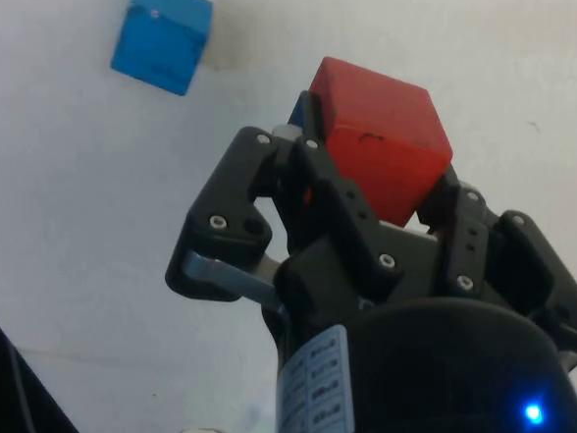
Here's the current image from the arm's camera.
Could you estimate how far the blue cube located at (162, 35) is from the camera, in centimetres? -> roughly 36.9 centimetres
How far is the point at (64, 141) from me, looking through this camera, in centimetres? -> roughly 47.8 centimetres
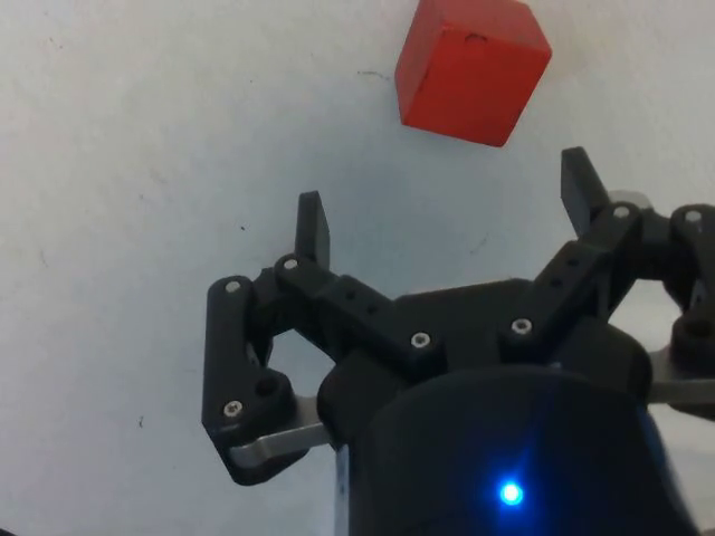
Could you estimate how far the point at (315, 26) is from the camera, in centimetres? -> roughly 31.9 centimetres
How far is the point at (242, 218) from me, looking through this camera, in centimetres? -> roughly 39.5 centimetres
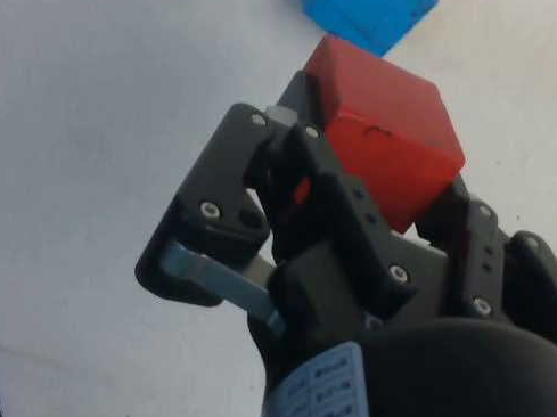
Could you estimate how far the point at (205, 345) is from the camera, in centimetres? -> roughly 60.7 centimetres
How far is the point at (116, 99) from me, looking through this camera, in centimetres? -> roughly 44.3 centimetres
